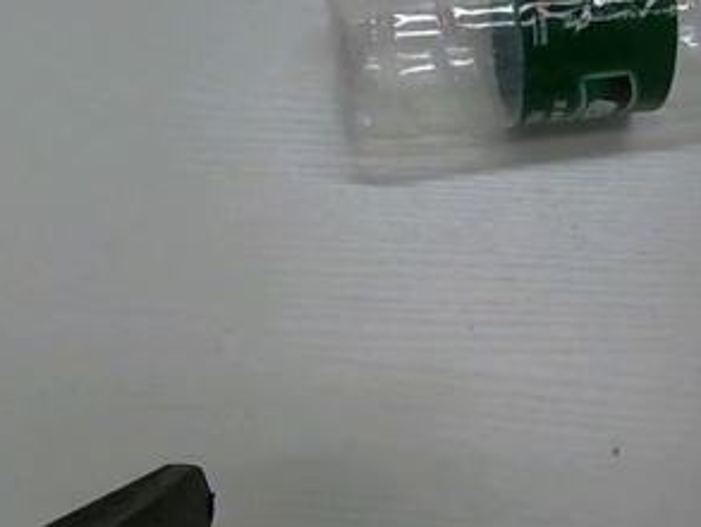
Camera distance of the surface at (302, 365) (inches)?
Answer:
It's about 14.3 in away.
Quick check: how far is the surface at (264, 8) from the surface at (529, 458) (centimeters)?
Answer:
20.2 cm or so.
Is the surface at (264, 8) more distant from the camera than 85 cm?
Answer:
No.
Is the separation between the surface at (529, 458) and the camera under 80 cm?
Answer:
Yes.
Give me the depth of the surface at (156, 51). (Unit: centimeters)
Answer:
Looks like 38.6 cm.
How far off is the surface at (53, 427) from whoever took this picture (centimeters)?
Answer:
The surface at (53, 427) sits about 36.5 cm away.
